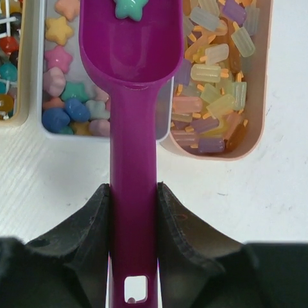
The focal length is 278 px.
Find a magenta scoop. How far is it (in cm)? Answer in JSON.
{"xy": [133, 128], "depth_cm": 12.6}
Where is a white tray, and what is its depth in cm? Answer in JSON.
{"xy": [39, 96], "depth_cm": 18.2}
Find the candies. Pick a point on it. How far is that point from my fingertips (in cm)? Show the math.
Where the fingertips would meet: pixel (134, 189), depth ≈ 14.9 cm
Candies: pixel (57, 61), depth ≈ 22.5 cm
Ahead = object depth − fingertip depth = 22.5 − 14.9 = 7.6 cm
Right of the fingertips ≈ -6.3 cm
Down from the fingertips ≈ -9.6 cm
Total distance = √(ahead² + right² + down²) = √(7.6² + (-6.3)² + (-9.6)²) = 13.8 cm
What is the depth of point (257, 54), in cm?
26.1
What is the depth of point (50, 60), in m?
0.22
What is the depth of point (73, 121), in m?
0.23
